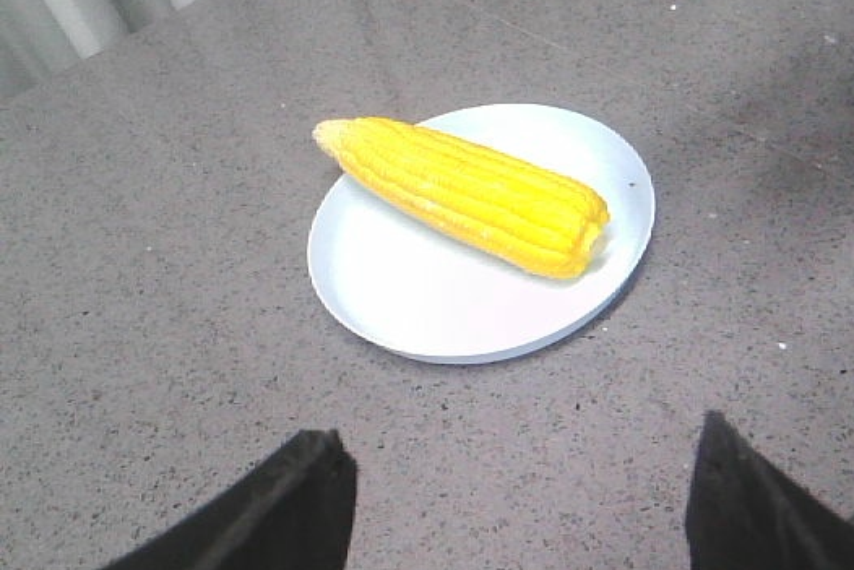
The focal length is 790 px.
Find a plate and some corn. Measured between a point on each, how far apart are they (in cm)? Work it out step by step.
Plate: at (431, 299), depth ≈ 40.2 cm
Corn: at (521, 213), depth ≈ 37.7 cm
Gap in the image plane ≈ 6.1 cm
Depth gap = 40.2 - 37.7 = 2.5 cm
Total distance = √(gap in the image plane² + depth gap²) = √(6.1² + 2.5²) = 6.6 cm
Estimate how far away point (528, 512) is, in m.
0.326
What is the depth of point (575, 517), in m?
0.321
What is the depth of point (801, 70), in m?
0.477
